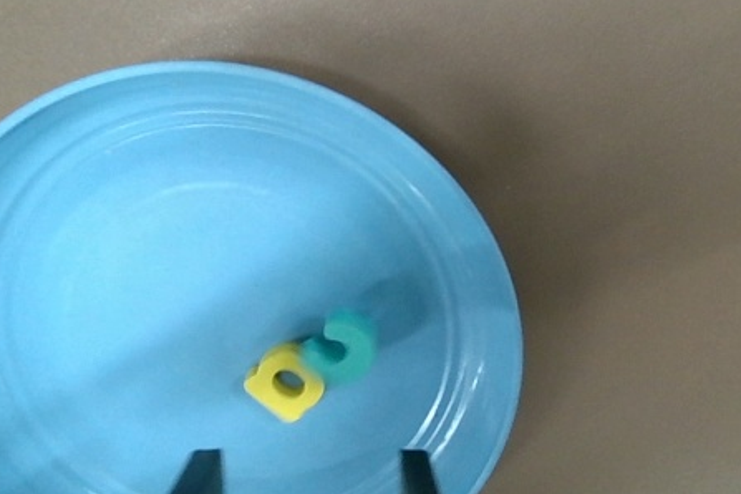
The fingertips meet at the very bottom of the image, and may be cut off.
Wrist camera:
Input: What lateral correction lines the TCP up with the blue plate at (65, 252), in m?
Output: Left: 0.085 meters
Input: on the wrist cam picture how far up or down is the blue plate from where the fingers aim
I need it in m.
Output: Up: 0.054 meters
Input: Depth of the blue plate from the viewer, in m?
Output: About 0.215 meters
